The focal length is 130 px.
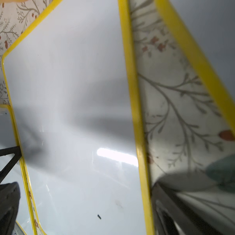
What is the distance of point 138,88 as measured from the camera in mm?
96

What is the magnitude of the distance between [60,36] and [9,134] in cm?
22.6

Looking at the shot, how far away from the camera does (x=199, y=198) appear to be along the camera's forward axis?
9.4 centimetres

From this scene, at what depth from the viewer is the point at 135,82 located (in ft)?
0.312

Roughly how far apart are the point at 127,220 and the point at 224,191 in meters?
0.079

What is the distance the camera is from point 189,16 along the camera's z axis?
3.03 inches

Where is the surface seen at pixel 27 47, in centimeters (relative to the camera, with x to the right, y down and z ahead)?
(-11.2, -8.2, 14.4)

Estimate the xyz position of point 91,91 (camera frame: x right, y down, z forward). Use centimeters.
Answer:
(-2.3, -2.1, 11.4)

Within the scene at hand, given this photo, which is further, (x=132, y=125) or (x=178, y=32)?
(x=132, y=125)

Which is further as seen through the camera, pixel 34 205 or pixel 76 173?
pixel 34 205

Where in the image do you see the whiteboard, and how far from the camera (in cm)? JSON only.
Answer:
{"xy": [73, 102], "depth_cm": 12.6}

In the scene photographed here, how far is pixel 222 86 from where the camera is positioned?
0.256ft

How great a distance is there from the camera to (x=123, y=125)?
0.107m

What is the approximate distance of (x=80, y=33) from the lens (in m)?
0.107

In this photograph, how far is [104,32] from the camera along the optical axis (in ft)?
0.319

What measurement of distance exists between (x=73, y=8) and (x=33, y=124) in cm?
14.5

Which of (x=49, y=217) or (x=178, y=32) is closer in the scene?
(x=178, y=32)
